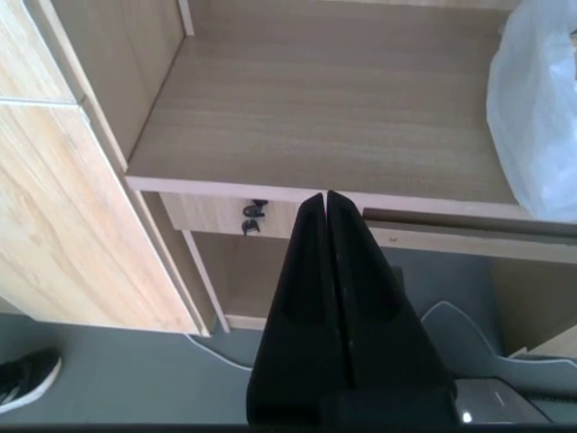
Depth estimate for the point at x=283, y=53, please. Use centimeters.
68.5
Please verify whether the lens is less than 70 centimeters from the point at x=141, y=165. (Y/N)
Y
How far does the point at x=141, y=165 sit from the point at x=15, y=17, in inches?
8.6
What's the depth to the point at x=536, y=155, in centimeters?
44.4
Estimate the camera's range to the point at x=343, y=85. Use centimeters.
63.3
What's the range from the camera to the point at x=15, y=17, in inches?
14.0
